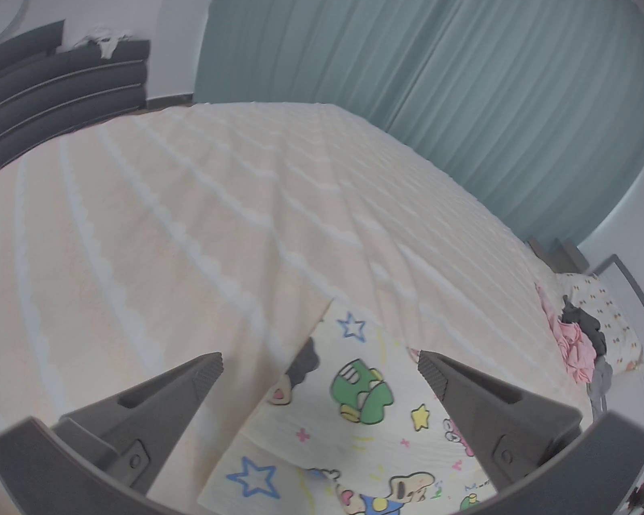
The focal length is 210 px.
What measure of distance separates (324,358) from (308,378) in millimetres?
20

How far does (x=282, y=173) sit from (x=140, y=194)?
20.0 centimetres

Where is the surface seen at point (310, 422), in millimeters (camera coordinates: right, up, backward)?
(-7, -106, -113)

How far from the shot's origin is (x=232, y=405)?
0.112m

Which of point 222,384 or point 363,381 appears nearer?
point 222,384

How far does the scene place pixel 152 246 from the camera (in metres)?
0.155

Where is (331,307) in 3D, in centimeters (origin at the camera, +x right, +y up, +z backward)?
(0.8, -4.3, -18.0)

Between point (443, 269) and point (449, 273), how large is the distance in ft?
0.050

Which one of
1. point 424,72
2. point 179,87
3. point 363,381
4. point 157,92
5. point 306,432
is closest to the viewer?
point 306,432

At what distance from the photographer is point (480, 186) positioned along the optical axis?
109.6 centimetres

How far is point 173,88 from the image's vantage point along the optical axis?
1137mm

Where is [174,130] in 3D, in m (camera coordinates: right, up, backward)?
(-0.265, 0.227, -0.289)

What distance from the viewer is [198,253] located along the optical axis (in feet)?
0.560

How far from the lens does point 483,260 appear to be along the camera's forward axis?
0.440 m

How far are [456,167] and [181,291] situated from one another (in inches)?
57.58

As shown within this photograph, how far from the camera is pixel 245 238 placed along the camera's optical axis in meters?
0.202

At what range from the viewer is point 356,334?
17.0 cm

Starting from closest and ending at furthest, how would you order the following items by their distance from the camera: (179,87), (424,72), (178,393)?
(178,393) < (424,72) < (179,87)

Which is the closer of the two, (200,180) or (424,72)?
(200,180)

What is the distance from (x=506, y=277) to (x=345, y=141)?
1.954 feet

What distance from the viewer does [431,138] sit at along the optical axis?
105.8cm

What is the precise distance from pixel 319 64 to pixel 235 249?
4.708ft
